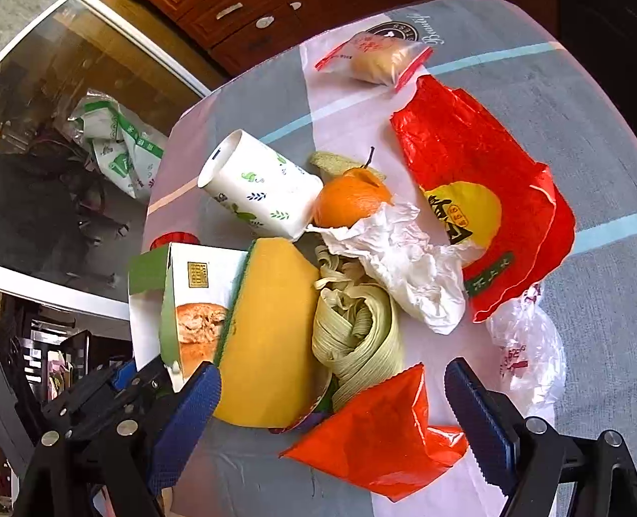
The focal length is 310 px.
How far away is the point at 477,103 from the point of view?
198 mm

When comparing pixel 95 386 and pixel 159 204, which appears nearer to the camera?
pixel 95 386

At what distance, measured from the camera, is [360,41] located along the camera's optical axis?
0.865 feet

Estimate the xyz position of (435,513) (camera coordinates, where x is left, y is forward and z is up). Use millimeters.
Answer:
(-78, 144, -171)

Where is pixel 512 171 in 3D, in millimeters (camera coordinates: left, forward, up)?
(-114, 151, 54)

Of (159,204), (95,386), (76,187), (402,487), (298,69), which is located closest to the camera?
(402,487)

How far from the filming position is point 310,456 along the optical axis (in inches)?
5.08

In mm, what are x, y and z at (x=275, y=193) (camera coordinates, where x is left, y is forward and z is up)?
(31, 216, 47)

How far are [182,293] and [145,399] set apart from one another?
71 millimetres

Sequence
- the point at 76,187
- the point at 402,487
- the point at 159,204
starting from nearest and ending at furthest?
the point at 402,487
the point at 159,204
the point at 76,187

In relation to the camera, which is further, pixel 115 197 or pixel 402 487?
pixel 115 197

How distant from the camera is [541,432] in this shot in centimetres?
5.7

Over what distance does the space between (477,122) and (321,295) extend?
17.4 centimetres

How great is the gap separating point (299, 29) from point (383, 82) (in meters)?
1.125

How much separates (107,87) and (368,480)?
3.958ft

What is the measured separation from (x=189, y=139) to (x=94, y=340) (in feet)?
1.749

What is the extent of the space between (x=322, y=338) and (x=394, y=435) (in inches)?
2.94

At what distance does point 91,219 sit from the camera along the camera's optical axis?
1.485m

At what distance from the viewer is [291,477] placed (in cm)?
19.8

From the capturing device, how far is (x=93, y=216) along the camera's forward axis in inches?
58.91

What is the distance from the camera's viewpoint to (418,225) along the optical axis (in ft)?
0.709

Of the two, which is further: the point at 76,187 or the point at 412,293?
the point at 76,187

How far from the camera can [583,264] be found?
150 mm
